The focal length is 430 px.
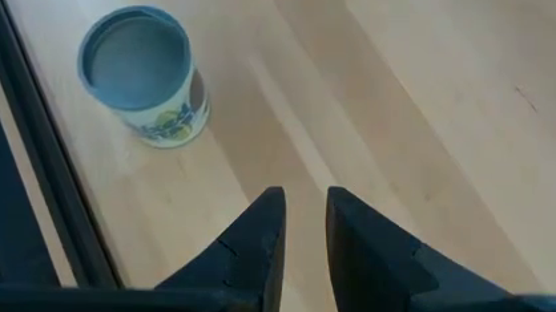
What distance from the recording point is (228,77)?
0.33m

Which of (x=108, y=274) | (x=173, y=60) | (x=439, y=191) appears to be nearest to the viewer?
(x=173, y=60)

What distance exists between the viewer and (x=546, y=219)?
0.983 feet

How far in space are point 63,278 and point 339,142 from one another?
0.21 meters

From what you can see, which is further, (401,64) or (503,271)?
(401,64)

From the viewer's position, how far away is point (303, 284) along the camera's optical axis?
28.9 cm

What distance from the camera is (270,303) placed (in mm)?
66

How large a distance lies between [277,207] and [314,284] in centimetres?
21.2

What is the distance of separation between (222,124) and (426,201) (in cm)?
15.4

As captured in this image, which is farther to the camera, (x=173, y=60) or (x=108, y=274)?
(x=108, y=274)

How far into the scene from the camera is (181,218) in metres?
0.30

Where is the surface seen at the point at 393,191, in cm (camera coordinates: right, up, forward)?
(8.0, -2.5, 30.5)

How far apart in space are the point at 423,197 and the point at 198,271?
0.27 m

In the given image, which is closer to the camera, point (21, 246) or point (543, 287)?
point (543, 287)

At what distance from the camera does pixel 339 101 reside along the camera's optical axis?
323mm

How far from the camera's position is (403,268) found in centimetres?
6.7

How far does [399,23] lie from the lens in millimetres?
339

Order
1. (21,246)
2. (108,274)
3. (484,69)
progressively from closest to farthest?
(108,274) < (484,69) < (21,246)

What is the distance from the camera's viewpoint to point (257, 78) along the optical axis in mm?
327

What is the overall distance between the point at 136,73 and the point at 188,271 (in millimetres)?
202

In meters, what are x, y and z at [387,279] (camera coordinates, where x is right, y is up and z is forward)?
(0.017, -0.019, 0.067)

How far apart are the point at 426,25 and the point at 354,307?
1.000 ft

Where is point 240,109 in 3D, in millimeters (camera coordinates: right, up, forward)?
(-29, 35, 321)
